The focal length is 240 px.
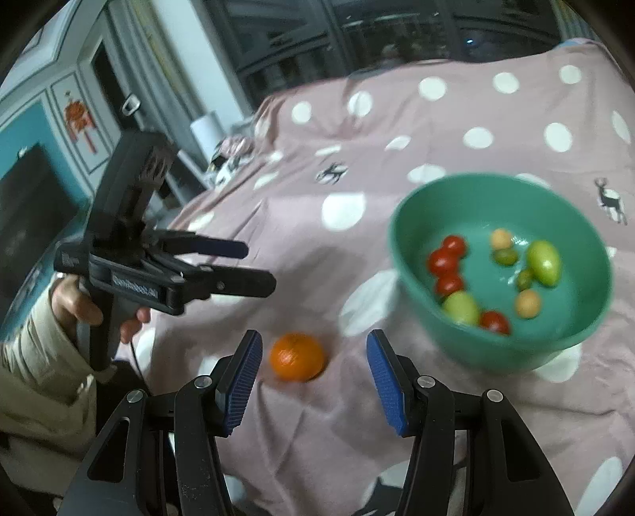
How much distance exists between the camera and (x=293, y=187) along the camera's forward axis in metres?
0.481

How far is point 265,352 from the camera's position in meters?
0.232

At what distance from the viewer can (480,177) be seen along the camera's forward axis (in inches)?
8.08

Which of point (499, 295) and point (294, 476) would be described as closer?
point (294, 476)

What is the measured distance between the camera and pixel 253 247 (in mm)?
379

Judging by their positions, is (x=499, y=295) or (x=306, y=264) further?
(x=306, y=264)

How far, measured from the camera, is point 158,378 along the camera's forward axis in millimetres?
240

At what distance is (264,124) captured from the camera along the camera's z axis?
0.679 m

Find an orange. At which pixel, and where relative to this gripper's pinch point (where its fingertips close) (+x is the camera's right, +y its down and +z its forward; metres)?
(298, 356), offset (-0.014, 0.028, 0.048)

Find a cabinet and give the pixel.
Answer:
(59,131)

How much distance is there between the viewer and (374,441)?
13.2 centimetres

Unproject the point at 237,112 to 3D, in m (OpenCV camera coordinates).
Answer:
(-0.477, -0.972, 1.220)

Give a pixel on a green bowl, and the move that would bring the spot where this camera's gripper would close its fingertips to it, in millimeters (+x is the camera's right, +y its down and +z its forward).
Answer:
(495, 349), offset (95, 5, -30)

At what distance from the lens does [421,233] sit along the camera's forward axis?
232 mm

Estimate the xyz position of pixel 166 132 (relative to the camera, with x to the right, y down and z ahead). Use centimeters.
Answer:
(-103.7, -96.9, 127.0)

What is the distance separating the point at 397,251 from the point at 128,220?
0.620ft

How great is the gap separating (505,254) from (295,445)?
261mm

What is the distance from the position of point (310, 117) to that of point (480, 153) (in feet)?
1.577

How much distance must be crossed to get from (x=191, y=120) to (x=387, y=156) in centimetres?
137.8

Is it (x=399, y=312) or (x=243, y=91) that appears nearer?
(x=399, y=312)
